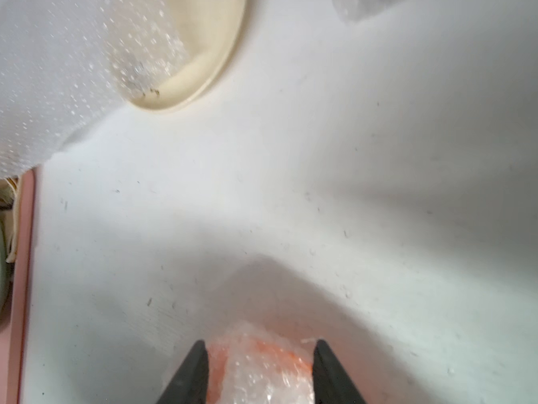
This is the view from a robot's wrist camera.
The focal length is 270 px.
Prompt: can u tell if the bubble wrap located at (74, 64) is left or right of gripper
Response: It's left for the bubble wrap located at (74, 64).

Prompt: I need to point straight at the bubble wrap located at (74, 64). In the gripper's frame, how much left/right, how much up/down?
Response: Shift 19.0 cm left and 8.2 cm up.

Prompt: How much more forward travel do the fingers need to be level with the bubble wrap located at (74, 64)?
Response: Close to 23.7 cm.

